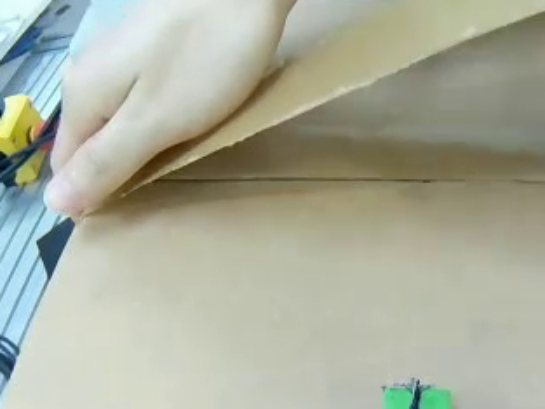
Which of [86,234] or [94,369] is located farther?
[86,234]

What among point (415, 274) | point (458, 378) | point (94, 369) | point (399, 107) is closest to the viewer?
point (458, 378)

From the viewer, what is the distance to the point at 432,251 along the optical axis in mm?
189

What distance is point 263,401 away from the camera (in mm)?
176

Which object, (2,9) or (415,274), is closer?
(415,274)

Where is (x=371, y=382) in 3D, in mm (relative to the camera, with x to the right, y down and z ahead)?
(27, 49, 169)

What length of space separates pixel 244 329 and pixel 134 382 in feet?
0.13

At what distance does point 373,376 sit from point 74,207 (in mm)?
137

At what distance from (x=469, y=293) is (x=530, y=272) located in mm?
19

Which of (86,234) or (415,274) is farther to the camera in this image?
(86,234)

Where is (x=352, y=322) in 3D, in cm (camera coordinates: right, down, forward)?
(2.3, 3.5, 18.2)

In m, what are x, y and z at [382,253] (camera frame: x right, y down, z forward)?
(0.034, 0.015, 0.195)

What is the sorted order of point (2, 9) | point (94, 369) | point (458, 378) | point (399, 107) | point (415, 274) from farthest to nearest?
point (2, 9)
point (399, 107)
point (94, 369)
point (415, 274)
point (458, 378)

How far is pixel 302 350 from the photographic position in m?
0.18

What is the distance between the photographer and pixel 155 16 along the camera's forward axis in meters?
0.21

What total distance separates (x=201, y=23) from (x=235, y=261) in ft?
0.27

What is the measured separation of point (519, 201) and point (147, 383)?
13.3 centimetres

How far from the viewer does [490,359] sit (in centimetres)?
15.8

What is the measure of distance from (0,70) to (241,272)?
0.82m

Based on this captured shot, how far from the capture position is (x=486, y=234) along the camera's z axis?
186mm

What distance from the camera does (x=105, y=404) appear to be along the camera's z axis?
0.640ft

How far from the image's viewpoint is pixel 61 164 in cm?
25.3

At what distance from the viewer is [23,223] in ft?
2.26
